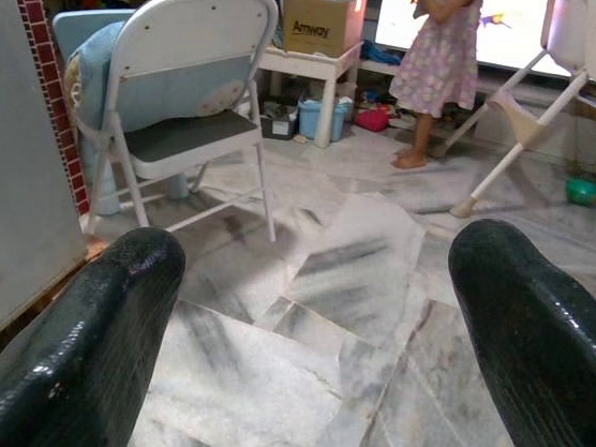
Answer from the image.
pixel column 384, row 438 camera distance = 88.7 cm
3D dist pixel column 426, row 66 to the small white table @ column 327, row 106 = 42.9 cm
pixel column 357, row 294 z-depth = 122.9 cm
